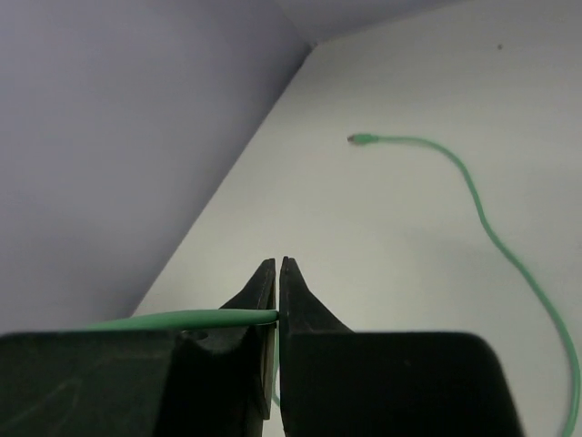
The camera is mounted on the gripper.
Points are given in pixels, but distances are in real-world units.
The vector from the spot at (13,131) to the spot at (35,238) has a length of 161 millimeters.
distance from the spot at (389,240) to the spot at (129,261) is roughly 492 millimeters
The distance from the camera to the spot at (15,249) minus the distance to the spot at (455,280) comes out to 283 millimeters.
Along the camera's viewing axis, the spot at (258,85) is 691 millimeters out.
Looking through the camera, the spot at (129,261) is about 631 millimeters away.
